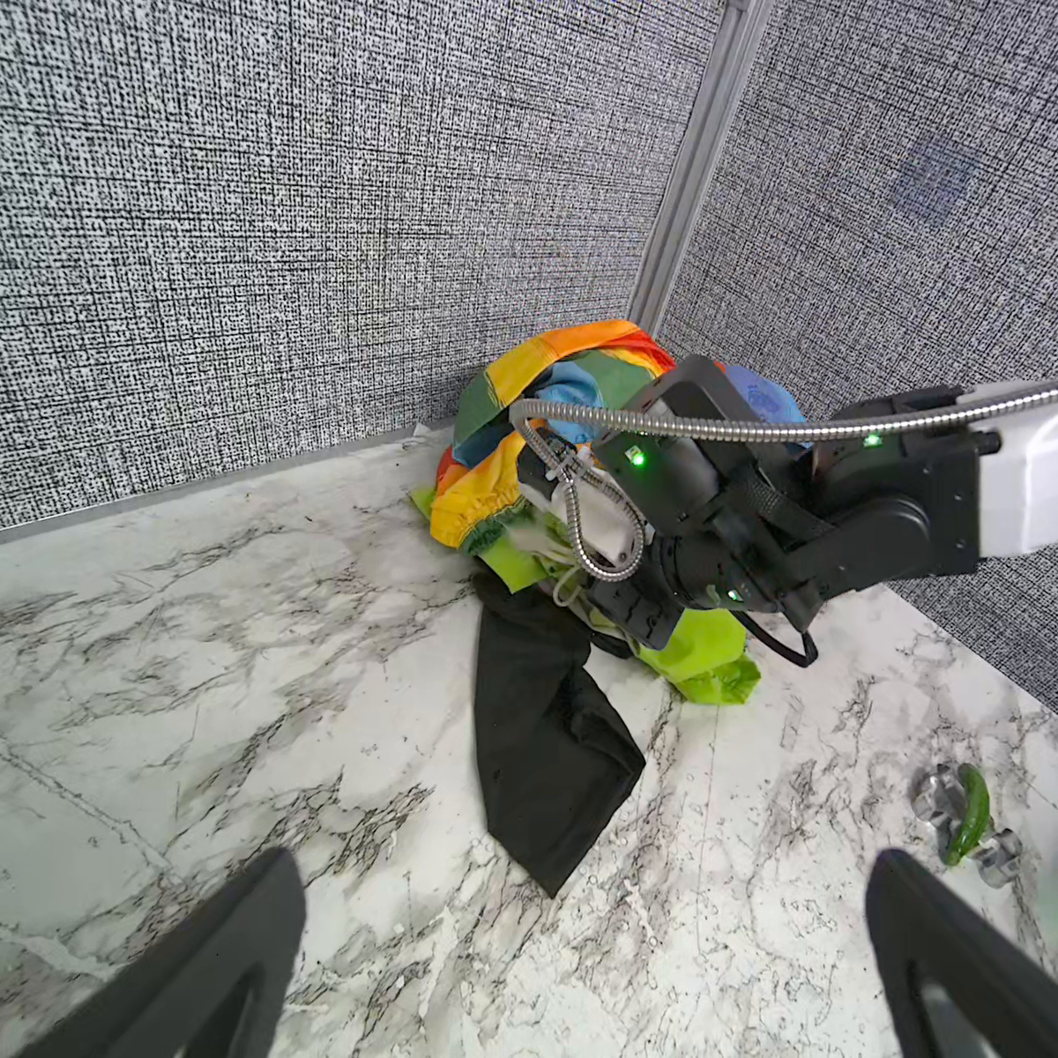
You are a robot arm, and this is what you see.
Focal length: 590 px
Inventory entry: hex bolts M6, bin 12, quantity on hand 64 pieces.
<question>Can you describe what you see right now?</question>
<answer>A black robot arm reaches into a pile of colourful fabric on a marbled surface in front of speckled grey partition walls, with a small green item and some shiny metal pieces off to the right.</answer>
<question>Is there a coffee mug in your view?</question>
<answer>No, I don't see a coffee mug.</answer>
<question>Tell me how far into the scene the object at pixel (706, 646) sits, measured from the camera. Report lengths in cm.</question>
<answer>45.2 cm</answer>
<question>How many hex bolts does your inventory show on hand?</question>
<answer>There are 64 hex bolts on hand.</answer>
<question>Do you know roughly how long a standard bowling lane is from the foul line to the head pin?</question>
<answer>It is 60 feet long, or about 18.3 metres.</answer>
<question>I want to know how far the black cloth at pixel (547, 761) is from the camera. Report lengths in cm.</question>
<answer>40.2 cm</answer>
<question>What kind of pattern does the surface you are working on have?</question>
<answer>White marble with dark veins</answer>
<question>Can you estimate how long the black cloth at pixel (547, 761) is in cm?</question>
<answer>19.1 cm</answer>
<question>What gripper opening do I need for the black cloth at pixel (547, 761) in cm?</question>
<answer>10.4 cm</answer>
